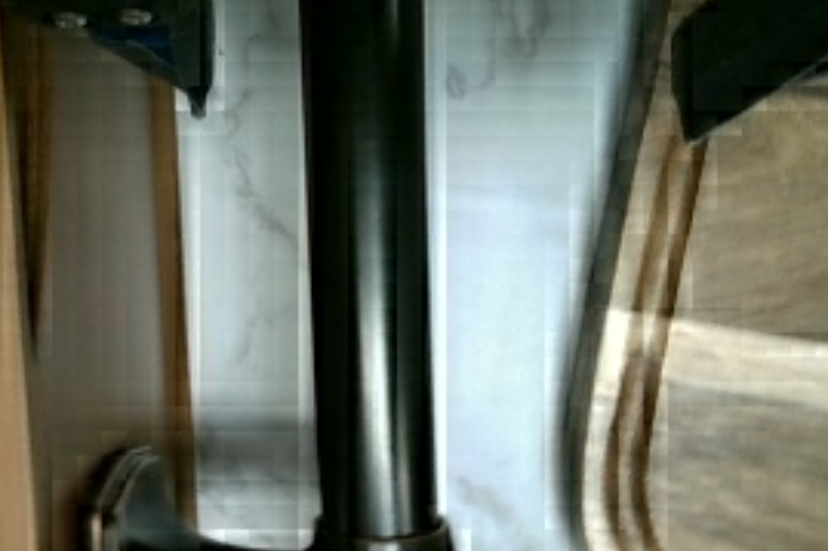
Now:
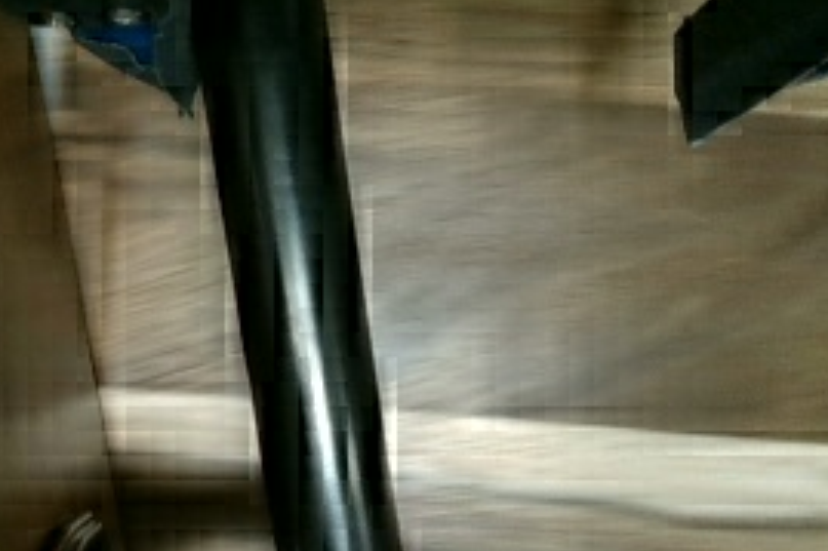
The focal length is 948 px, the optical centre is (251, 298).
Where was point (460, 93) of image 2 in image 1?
out of view
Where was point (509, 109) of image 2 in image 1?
out of view
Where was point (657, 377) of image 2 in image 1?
out of view
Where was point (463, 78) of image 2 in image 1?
out of view
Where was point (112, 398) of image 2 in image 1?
[685, 333]
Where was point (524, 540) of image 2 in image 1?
out of view
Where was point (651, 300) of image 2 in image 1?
out of view
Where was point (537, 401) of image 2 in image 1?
out of view
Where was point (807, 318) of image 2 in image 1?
out of view
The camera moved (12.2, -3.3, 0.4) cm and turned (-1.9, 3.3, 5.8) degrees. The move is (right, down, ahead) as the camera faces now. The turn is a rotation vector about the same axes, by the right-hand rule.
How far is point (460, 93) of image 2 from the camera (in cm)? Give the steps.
Same point in image 1: out of view, so can't triangulate
Estimated depth ≈ 21.6 cm
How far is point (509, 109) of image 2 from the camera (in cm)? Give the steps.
Same point in image 1: out of view, so can't triangulate
Estimated depth ≈ 21.6 cm
